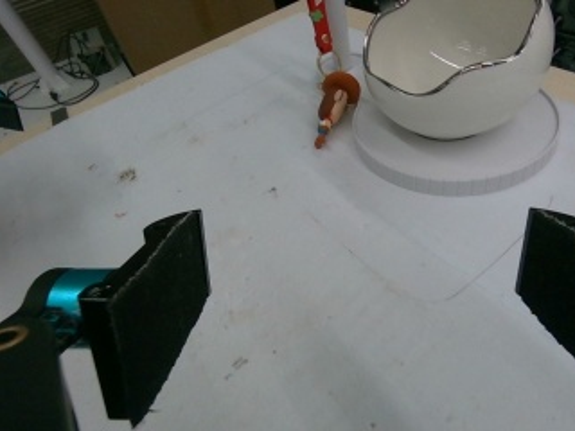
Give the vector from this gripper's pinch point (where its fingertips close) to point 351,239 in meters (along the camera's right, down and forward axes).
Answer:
(0.027, 0.011, 0.162)

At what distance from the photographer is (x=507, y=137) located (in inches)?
11.28

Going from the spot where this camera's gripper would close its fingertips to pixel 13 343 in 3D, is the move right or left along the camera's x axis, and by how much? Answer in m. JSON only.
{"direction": "left", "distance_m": 0.058}

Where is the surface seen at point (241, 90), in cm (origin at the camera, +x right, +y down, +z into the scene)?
(-5.2, -14.5, 46.0)

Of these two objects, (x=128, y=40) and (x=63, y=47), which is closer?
(x=128, y=40)

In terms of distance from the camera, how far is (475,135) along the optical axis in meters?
0.30

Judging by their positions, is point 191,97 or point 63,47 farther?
point 63,47

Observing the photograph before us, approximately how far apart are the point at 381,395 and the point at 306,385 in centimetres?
4.1

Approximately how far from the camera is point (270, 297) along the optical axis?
0.26 metres

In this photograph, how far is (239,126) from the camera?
1.335 ft

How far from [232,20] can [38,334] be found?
2.04 meters

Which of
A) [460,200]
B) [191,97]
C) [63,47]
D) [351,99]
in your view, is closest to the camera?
[460,200]

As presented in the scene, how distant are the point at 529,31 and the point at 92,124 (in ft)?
1.50

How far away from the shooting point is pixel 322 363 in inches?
8.64

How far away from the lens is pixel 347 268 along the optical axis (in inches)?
10.16

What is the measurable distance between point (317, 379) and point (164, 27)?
1.90 m

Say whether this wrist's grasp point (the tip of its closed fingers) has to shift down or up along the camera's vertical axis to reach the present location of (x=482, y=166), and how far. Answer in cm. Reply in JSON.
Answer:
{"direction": "up", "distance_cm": 4.2}

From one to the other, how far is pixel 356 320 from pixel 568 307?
16.1cm

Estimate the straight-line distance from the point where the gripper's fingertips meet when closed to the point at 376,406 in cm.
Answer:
12.9

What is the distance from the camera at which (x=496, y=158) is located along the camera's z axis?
0.900 ft

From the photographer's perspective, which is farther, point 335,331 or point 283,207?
point 283,207

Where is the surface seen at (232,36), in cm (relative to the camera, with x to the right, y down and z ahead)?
(-8.4, -28.1, 62.1)

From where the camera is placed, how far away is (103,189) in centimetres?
38.6

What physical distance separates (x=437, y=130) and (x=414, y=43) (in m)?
0.10

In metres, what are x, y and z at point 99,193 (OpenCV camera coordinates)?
(-0.176, -0.021, 0.384)

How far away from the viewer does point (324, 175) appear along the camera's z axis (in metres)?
0.33

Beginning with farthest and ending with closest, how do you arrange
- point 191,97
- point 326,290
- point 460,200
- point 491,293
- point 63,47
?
point 63,47 > point 191,97 > point 460,200 > point 326,290 > point 491,293
